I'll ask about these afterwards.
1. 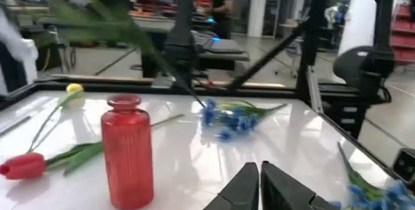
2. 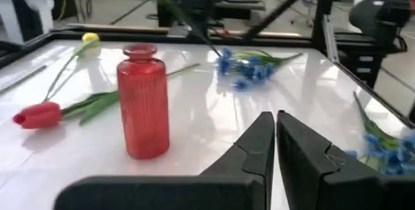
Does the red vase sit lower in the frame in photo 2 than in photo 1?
No.
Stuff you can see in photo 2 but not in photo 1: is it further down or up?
Down.
